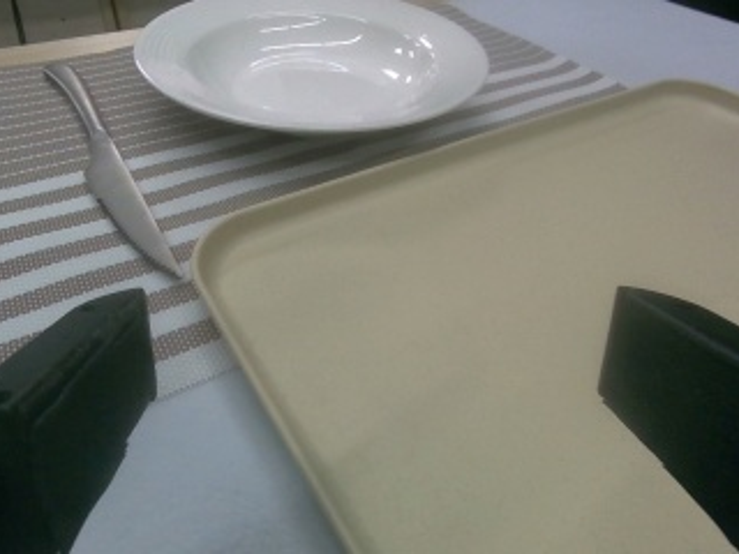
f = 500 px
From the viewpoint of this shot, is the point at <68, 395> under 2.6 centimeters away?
no
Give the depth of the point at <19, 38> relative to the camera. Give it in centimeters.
Looks like 110.5 centimeters.
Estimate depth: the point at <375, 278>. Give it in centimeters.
It's about 21.2 centimeters away.
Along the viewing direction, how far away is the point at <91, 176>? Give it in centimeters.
Roughly 23.9 centimeters.
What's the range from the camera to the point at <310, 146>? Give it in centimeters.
28.4 centimeters or so.
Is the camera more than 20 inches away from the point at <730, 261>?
no
